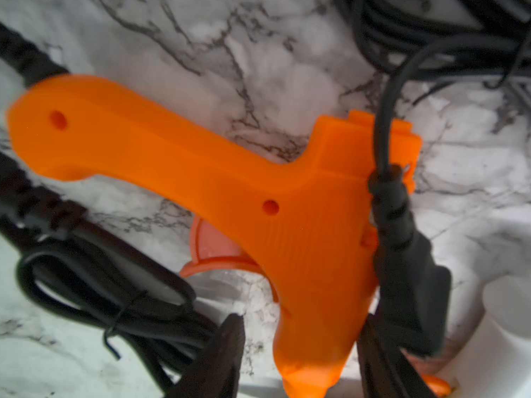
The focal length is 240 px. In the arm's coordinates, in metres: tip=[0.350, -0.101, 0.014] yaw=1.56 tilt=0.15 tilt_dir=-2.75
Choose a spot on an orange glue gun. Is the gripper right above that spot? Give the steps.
Orange glue gun: at (279, 209)
Where the gripper would land: (296, 324)
Error right in the image ≈ -0.003 m
Error up in the image ≈ 0.055 m
Image right, in the arm's axes = (cos(yaw), sin(yaw)) = (cos(1.56), sin(1.56)) = (0.011, 1.000)
Image up, in the arm's axes = (-sin(yaw), cos(yaw)) = (-1.000, 0.011)
Move = error right × image right + error up × image up = -0.003 × (0.011, 1.000) + 0.055 × (-1.000, 0.011) = (-0.055, -0.002) m
Target = tip + move = (0.350, -0.101) + (-0.055, -0.002) = (0.295, -0.103) m
Distance to move = √((-0.055)² + (-0.002)²) = 0.055 m
Lined up (within 0.02 m)? 0.055 ≥ 0.02, so no
